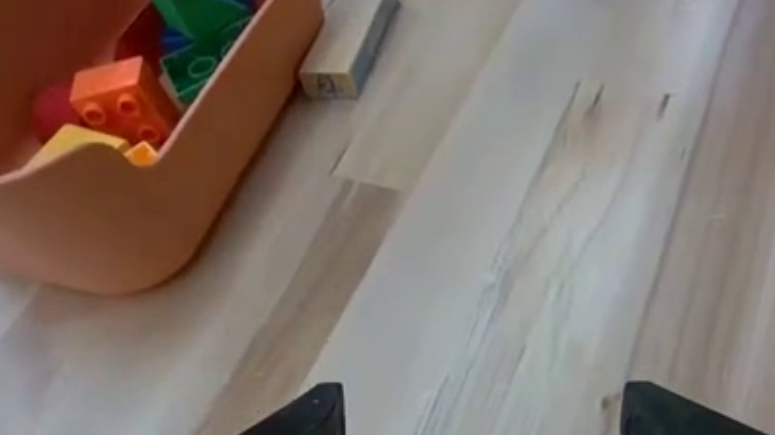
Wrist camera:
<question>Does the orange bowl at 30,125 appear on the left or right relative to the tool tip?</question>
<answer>Left</answer>
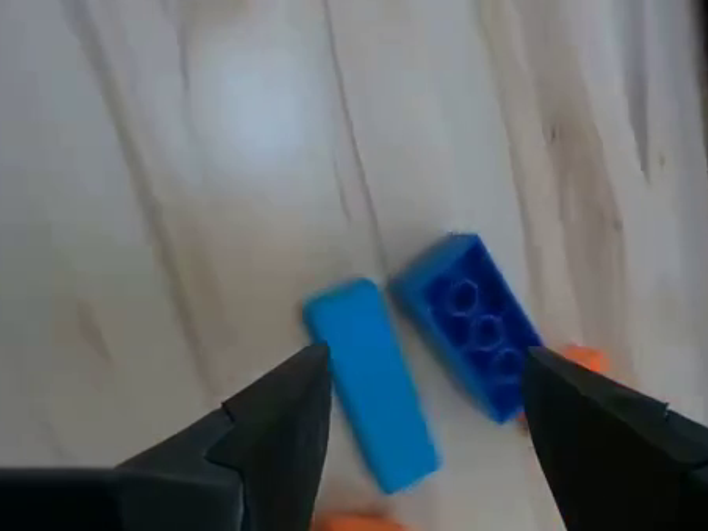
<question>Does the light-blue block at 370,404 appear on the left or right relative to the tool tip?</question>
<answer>Left</answer>
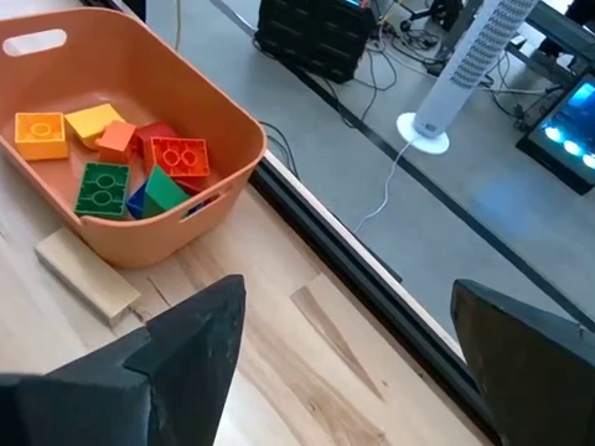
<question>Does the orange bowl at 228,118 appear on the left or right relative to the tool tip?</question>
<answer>Left</answer>
